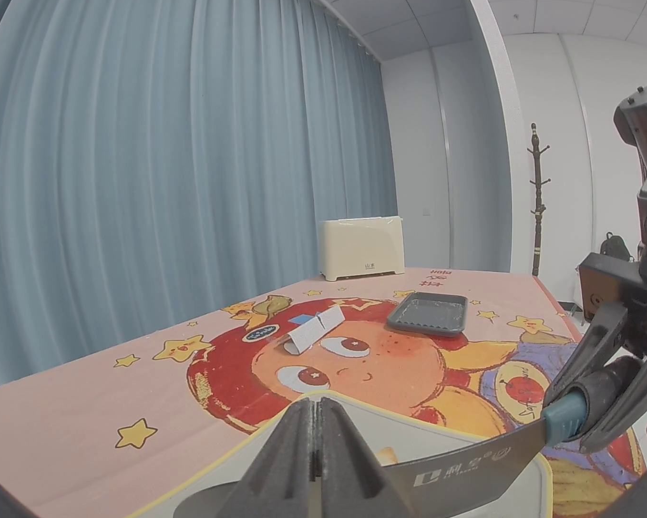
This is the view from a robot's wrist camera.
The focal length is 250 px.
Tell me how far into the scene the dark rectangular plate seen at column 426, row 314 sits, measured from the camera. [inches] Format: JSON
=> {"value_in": 14.1}
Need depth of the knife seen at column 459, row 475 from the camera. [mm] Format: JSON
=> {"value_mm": 64}
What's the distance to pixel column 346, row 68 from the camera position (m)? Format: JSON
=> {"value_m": 1.830}
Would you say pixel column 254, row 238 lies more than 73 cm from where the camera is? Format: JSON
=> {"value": true}
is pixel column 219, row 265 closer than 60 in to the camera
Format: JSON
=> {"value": true}
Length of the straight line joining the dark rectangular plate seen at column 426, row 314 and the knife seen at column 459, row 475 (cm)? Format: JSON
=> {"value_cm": 31.3}
